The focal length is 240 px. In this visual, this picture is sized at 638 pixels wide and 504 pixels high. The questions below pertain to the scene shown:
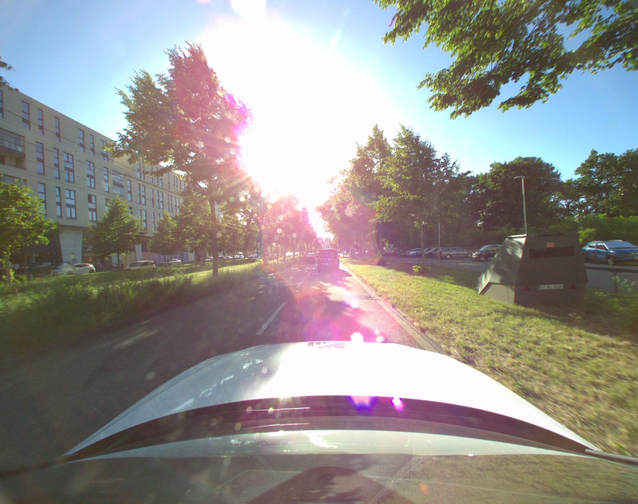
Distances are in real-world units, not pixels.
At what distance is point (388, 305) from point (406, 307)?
0.71 metres

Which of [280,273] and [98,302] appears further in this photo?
[280,273]

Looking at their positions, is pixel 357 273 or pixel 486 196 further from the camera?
pixel 486 196

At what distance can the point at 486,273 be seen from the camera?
695cm

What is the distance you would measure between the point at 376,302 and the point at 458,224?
65.6 metres

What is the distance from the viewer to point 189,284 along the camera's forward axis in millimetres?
8277

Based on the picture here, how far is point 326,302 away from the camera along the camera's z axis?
726 centimetres

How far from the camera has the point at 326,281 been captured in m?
12.5

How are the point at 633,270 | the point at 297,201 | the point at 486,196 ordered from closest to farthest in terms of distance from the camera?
the point at 633,270, the point at 297,201, the point at 486,196

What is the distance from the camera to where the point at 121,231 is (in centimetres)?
3131

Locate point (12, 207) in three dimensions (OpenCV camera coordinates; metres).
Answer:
(-16.97, -2.35, 13.05)

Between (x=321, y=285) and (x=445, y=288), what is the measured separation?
524 cm

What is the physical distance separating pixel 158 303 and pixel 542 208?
76005 millimetres

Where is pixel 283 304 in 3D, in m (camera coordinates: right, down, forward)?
(-1.20, 1.59, 7.13)

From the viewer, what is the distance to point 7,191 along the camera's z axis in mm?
12396

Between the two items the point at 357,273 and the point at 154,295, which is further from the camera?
the point at 357,273

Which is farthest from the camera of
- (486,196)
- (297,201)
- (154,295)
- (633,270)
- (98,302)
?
(486,196)

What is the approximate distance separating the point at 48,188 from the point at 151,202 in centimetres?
2356

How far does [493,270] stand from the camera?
6444mm

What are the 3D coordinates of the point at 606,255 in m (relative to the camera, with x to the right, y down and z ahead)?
(17.80, 0.27, 15.03)

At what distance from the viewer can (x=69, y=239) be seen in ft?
127

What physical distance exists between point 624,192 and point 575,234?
89446mm

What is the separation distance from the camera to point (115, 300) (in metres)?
5.68
